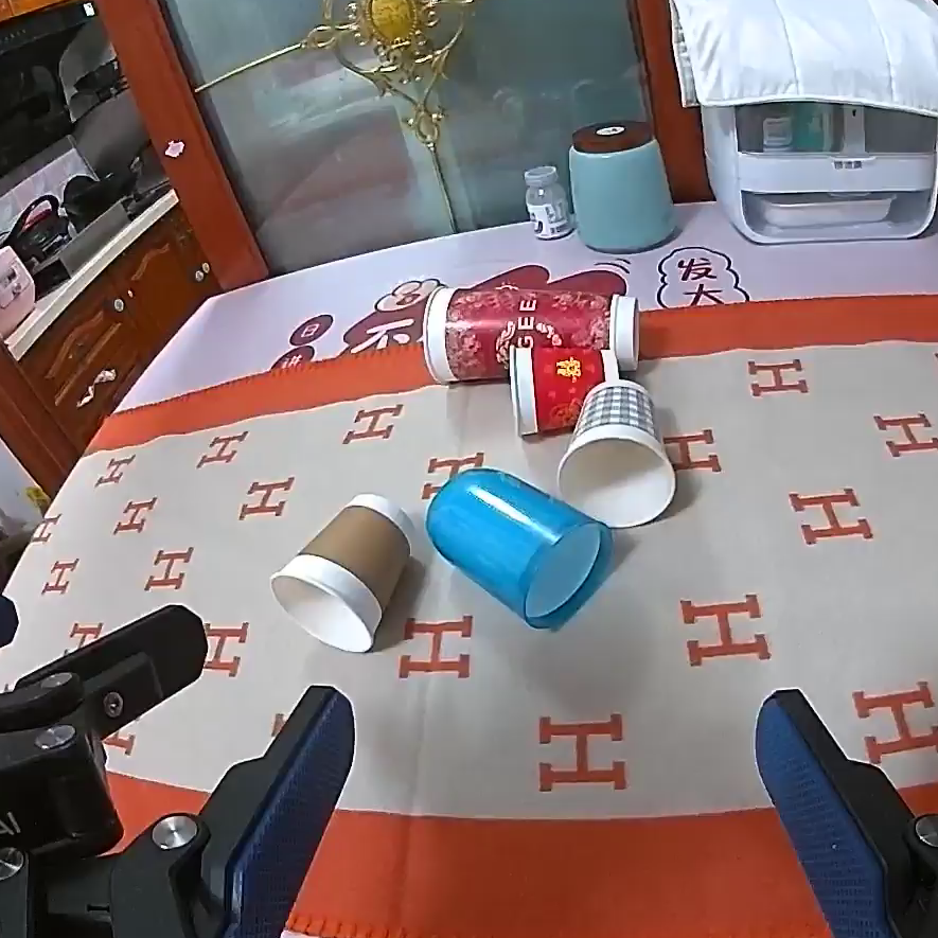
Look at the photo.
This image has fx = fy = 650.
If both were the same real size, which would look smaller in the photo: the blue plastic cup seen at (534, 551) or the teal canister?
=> the teal canister
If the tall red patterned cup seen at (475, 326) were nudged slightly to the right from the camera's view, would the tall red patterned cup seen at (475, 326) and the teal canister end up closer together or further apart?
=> closer together
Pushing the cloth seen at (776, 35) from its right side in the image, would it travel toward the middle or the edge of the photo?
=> the middle
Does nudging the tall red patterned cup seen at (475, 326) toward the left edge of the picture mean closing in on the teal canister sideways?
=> no
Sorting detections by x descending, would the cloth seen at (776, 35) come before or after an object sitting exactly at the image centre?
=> before
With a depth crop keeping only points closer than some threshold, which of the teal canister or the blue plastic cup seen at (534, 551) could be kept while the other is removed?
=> the blue plastic cup
